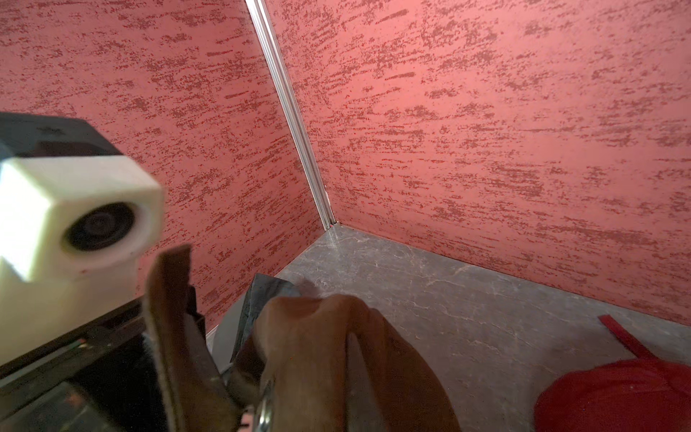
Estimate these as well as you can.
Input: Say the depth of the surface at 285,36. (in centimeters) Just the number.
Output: 60.1
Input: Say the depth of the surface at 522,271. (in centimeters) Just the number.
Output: 48.3
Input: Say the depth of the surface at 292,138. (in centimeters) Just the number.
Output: 74.1
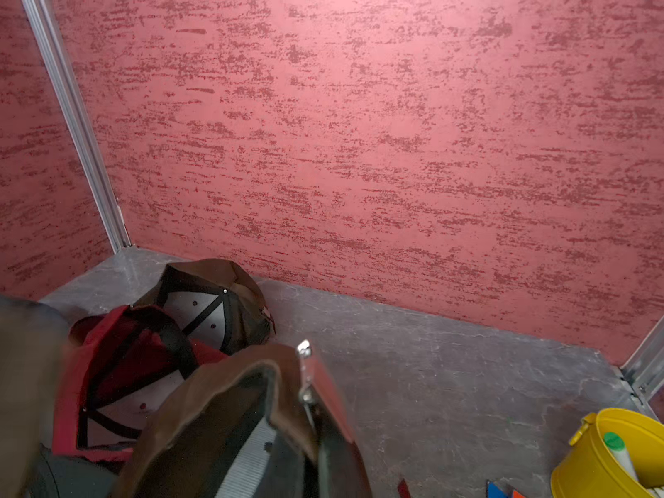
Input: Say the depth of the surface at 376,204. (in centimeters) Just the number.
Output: 52.6
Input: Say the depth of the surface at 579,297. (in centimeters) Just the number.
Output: 51.0
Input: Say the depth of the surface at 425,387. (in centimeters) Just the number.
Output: 46.7
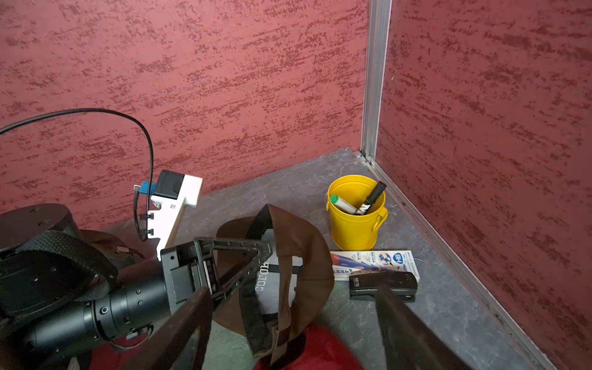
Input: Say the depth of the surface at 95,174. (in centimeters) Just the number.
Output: 50.4
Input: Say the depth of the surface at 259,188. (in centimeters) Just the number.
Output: 58.8
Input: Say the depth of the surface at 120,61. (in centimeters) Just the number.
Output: 38.3
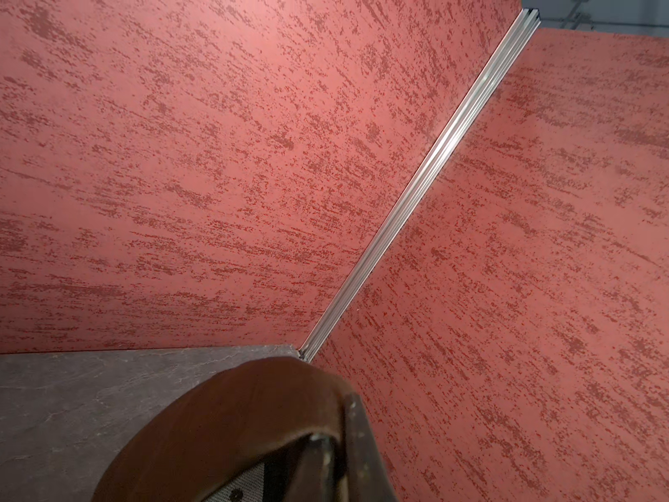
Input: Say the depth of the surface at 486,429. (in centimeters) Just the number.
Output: 51.4
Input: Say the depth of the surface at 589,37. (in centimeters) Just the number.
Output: 52.3
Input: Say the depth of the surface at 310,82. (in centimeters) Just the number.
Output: 44.0
